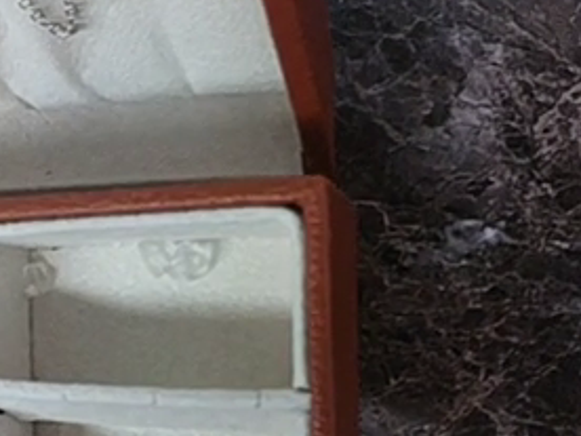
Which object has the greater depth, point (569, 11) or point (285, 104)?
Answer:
Between point (285, 104) and point (569, 11), the one that lies farther from the camera is point (569, 11).
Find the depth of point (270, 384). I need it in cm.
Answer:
In camera coordinates, point (270, 384) has a depth of 10.0 centimetres.
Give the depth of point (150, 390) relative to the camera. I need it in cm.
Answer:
The scene depth at point (150, 390) is 9.4 centimetres.
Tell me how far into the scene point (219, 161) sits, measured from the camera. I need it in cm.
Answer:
Seen from the camera, point (219, 161) lies at a depth of 13.3 centimetres.
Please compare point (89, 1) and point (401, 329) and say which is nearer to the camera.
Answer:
Of point (89, 1) and point (401, 329), the one in front from the camera's view is point (89, 1).
